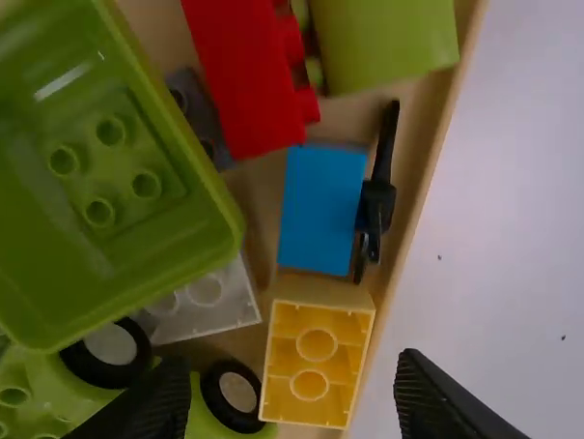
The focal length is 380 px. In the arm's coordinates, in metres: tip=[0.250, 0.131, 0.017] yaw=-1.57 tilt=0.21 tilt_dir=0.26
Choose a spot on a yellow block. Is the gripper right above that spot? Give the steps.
Yellow block: at (318, 366)
Going straight down, the gripper lands at: (298, 324)
Gap right in the image ≈ 0.007 m
Gap up in the image ≈ -0.015 m
Image right, in the arm's axes = (cos(yaw), sin(yaw)) = (cos(-1.57), sin(-1.57)) = (0.001, -1.000)
Image up, in the arm's axes = (-sin(yaw), cos(yaw)) = (1.000, 0.001)
Move = gap right × image right + gap up × image up = 0.007 × (0.001, -1.000) + (-0.015) × (1.000, 0.001) = (-0.015, -0.007) m
Goal = tip + move = (0.250, 0.131) + (-0.015, -0.007) = (0.235, 0.124) m
Distance to move = √((-0.015)² + (-0.007)²) = 0.017 m
Lined up (within 0.02 m)? 0.017 < 0.02, so yes
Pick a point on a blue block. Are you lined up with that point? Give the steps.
Blue block: at (323, 208)
Going straight down, the gripper lands at: (298, 324)
Gap right in the image ≈ 0.007 m
Gap up in the image ≈ 0.040 m
Image right, in the arm's axes = (cos(yaw), sin(yaw)) = (cos(-1.57), sin(-1.57)) = (0.001, -1.000)
Image up, in the arm's axes = (-sin(yaw), cos(yaw)) = (1.000, 0.001)
Move = gap right × image right + gap up × image up = 0.007 × (0.001, -1.000) + 0.040 × (1.000, 0.001) = (0.040, -0.007) m
Goal = tip + move = (0.250, 0.131) + (0.040, -0.007) = (0.290, 0.124) m
Distance to move = √(0.040² + (-0.007)²) = 0.041 m
Lined up (within 0.02 m)? 0.041 ≥ 0.02, so no
